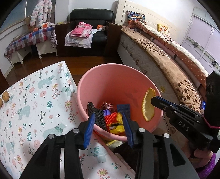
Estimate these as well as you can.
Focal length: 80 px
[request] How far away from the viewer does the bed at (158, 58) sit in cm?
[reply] Estimated at 47.2 centimetres.
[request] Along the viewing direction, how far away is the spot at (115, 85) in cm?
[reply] That's 31.7 centimetres.
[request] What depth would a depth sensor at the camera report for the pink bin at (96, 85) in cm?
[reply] It's 27.0 centimetres away.
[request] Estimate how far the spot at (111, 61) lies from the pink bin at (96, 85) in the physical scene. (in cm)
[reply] That's roughly 100.7 centimetres.
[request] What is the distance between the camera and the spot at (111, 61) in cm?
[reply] I'd estimate 117.5 centimetres.
